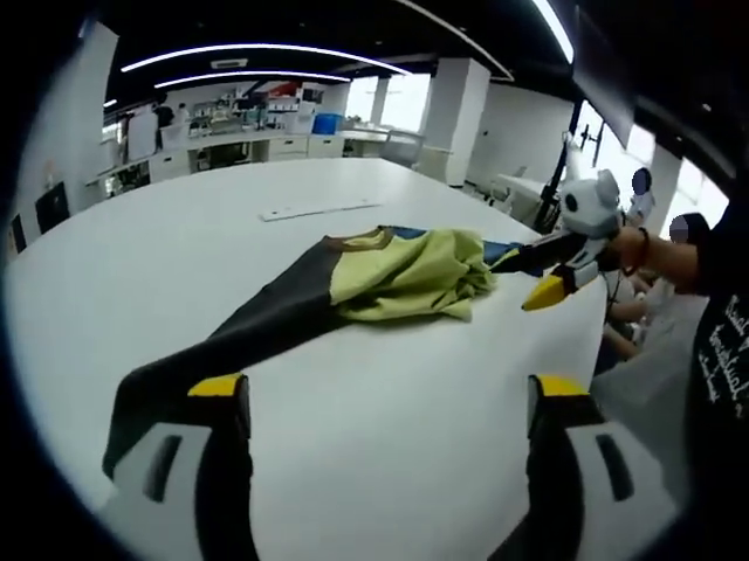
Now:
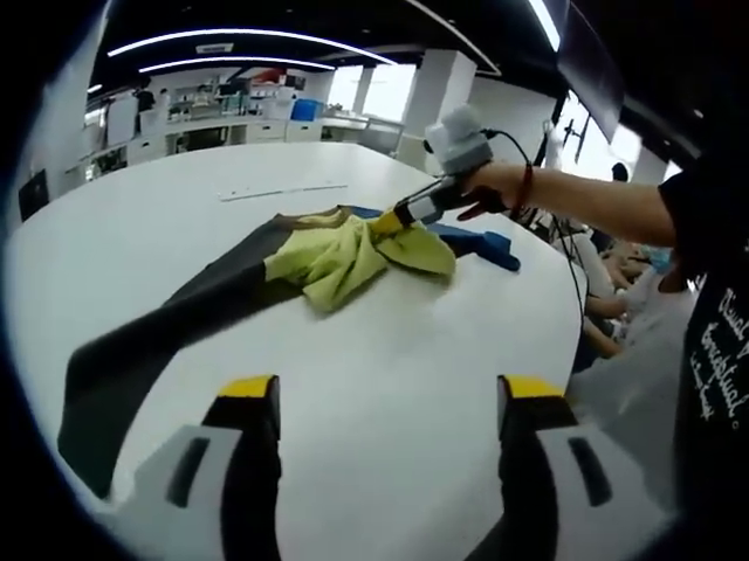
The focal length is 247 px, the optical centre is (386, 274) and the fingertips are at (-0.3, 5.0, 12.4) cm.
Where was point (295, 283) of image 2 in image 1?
[353, 305]
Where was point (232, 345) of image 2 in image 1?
[293, 369]
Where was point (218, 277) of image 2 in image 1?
[278, 299]
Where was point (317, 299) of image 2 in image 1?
[372, 319]
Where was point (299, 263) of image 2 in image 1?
[357, 286]
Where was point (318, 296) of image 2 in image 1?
[374, 316]
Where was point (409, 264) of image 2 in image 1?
[451, 283]
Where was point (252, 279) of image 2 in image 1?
[315, 302]
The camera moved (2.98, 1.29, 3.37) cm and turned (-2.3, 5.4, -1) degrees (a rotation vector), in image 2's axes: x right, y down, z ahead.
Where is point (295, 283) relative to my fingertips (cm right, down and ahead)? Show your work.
In image 1: (353, 305)
Lens distortion: too large to triangulate
Depth by eye ~ 25.2 cm
Right of the camera ~ -9.7 cm
Down from the camera ~ 1.0 cm
From the fingertips = (right, down, depth) - fingertips = (-9.7, 1.0, 25.2) - (-0.3, 5.0, 12.4) = (-9.4, -4.0, 12.8) cm
Between the fingers? no
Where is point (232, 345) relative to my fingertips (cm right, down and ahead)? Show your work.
In image 1: (293, 369)
Lens distortion: too large to triangulate
Depth by eye ~ 18.0 cm
Right of the camera ~ -13.5 cm
Down from the camera ~ 6.3 cm
From the fingertips = (right, down, depth) - fingertips = (-13.5, 6.3, 18.0) - (-0.3, 5.0, 12.4) = (-13.2, 1.3, 5.6) cm
Between the fingers? no
